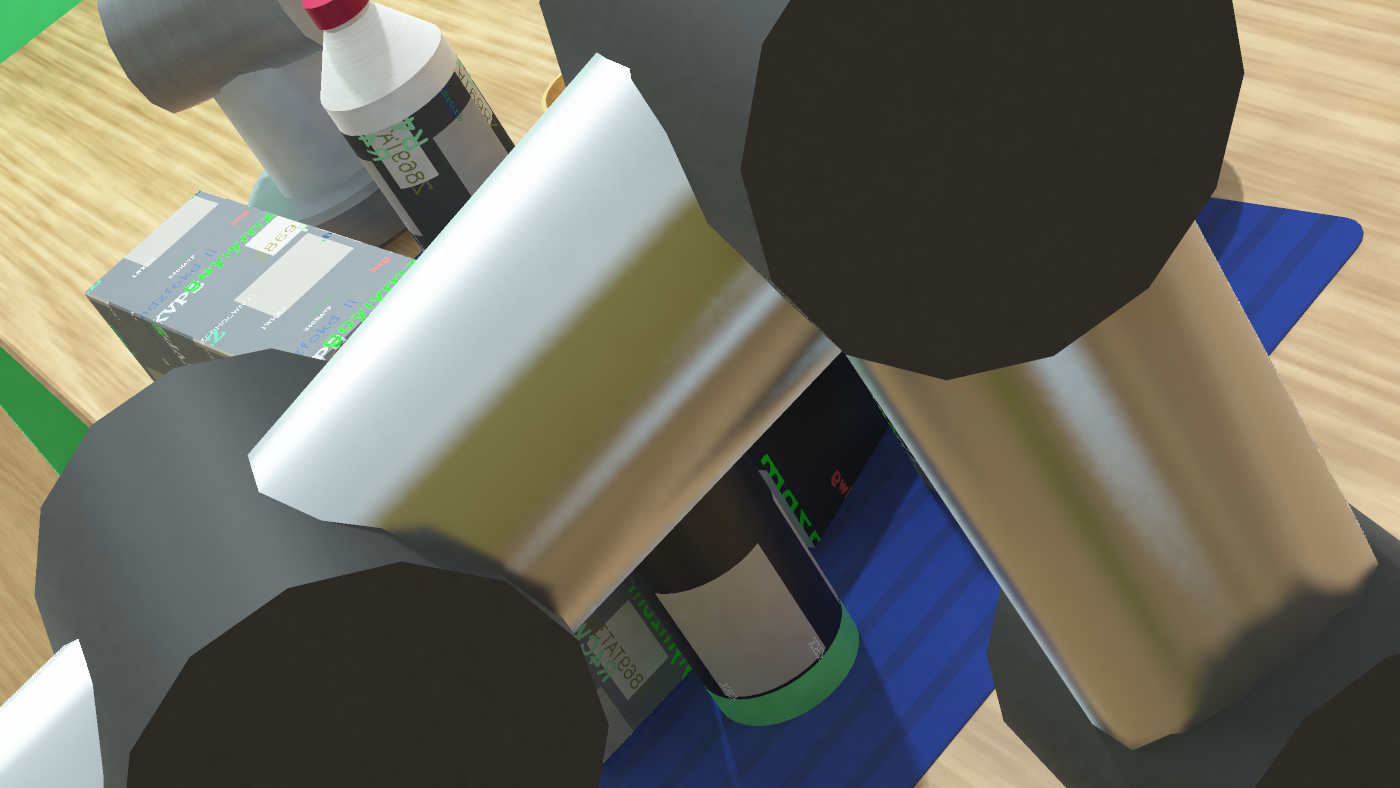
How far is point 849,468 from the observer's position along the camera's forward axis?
1.012 meters

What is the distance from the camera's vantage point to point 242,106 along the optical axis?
1.333 metres

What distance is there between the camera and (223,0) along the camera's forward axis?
50.55 inches

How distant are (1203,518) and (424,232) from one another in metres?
0.780

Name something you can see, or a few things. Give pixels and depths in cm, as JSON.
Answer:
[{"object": "bottle", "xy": [407, 110], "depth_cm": 123.7}]

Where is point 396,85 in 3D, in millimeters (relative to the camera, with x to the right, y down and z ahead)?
(-145, -148, 1230)

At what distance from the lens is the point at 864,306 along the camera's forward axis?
1.561 feet

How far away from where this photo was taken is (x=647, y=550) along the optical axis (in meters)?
0.543

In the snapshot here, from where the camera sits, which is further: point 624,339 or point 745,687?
point 745,687

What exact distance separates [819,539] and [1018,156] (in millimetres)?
532

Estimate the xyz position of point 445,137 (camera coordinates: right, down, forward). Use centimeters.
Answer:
(-12.4, -12.5, 125.0)

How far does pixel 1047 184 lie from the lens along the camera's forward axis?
48.0 cm

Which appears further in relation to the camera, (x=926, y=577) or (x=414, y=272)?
(x=926, y=577)

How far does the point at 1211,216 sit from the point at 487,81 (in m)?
0.541

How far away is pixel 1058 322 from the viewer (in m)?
0.494

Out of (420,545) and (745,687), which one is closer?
(420,545)

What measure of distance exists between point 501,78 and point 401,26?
210mm

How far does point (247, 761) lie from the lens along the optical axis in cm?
51.4
